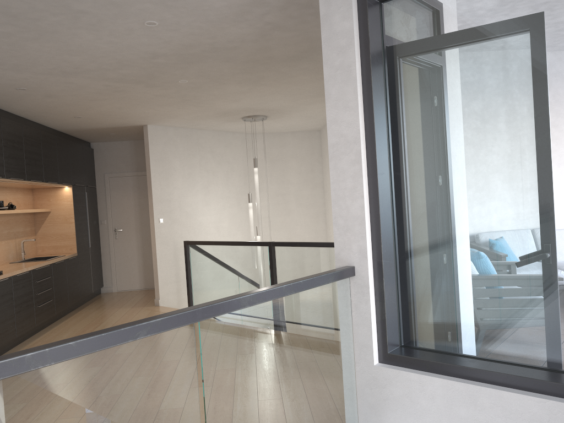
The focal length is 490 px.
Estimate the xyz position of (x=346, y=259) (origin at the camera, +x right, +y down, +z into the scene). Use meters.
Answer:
(0.34, 0.25, 2.54)

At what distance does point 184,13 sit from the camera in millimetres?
3139

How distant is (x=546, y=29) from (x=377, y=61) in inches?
29.9

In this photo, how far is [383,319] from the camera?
2467mm

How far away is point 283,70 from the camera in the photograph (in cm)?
467

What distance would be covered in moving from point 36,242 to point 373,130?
6647mm

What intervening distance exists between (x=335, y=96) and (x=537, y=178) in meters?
1.03

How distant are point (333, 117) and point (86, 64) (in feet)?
8.38

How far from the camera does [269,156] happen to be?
8949 mm

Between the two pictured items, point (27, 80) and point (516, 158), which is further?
point (27, 80)

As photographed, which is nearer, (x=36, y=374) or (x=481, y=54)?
(x=36, y=374)

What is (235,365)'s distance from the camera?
189 centimetres

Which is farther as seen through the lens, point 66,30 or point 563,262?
point 66,30

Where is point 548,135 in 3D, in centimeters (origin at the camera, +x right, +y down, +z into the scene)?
(112, -32, 205)

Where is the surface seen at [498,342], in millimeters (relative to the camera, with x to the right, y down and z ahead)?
(988, 599, 2226)

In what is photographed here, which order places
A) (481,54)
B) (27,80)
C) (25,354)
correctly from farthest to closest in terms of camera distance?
(27,80)
(481,54)
(25,354)

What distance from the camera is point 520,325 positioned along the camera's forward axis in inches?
85.1

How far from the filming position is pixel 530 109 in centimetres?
208

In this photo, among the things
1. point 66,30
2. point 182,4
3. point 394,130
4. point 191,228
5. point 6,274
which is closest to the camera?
point 394,130

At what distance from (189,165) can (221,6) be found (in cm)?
487

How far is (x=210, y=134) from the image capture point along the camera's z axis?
26.7 ft

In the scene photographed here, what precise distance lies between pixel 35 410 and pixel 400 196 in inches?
72.5

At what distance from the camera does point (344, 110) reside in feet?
8.18
